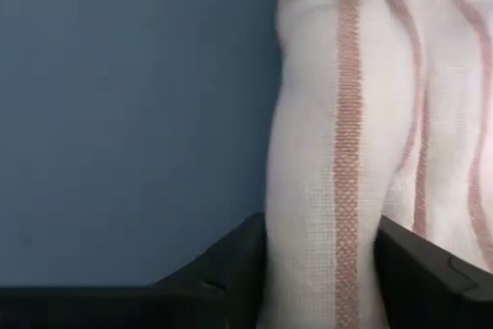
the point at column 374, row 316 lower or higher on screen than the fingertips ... lower
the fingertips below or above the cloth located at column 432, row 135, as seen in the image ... below
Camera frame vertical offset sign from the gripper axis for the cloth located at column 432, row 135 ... up
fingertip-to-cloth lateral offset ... 5.1cm to the right
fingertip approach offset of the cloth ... 3.5cm
